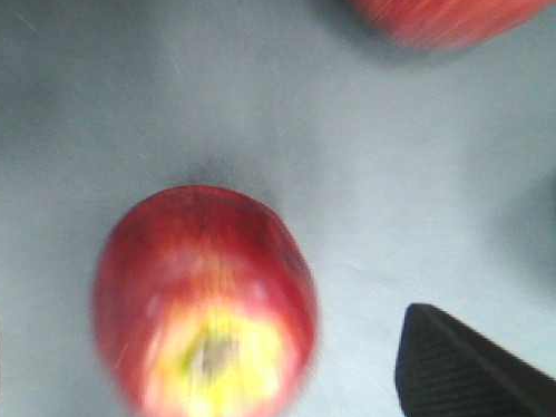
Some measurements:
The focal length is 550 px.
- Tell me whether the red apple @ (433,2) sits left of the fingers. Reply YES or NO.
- NO
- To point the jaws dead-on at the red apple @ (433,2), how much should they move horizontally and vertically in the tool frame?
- Right: 71mm, then up: 69mm.
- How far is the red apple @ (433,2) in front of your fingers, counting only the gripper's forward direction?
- Roughly 76mm.
